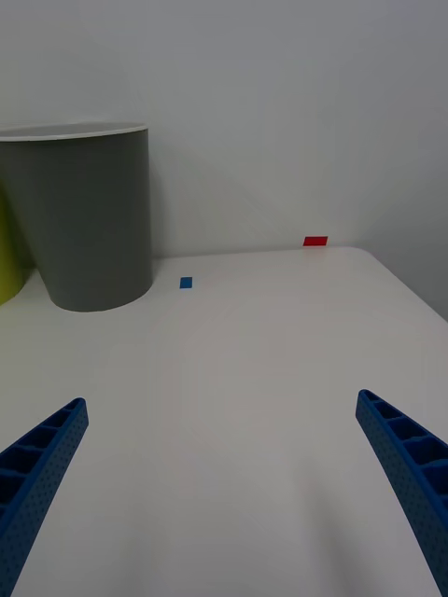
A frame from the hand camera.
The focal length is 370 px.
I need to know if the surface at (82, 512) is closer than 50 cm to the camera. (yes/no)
yes
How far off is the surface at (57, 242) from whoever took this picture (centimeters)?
approximately 47.7 cm
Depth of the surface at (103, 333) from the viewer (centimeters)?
approximately 48.3 cm
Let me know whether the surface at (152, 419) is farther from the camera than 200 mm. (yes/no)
yes
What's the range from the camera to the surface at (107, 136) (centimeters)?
approximately 41.6 cm
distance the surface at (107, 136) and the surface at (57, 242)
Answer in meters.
approximately 0.152 m
